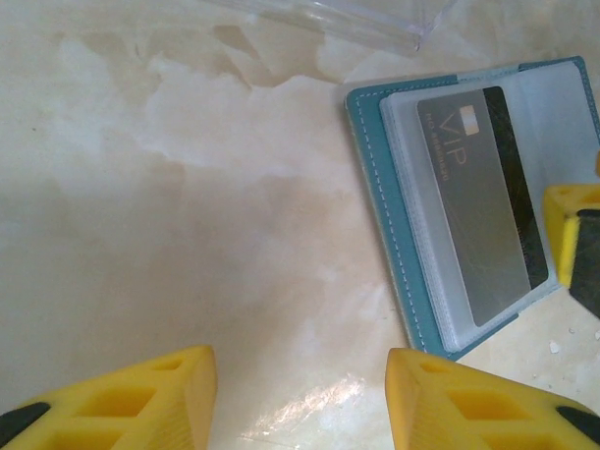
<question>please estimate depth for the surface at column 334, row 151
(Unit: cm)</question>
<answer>13.3cm</answer>
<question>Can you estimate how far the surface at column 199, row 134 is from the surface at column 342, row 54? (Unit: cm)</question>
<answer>6.2cm</answer>
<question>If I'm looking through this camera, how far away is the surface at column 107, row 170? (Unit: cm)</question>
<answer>10.0cm</answer>
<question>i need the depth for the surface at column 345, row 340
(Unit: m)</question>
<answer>0.128m</answer>
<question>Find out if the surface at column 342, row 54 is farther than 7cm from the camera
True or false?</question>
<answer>true</answer>
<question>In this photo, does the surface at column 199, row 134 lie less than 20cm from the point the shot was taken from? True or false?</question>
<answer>true</answer>
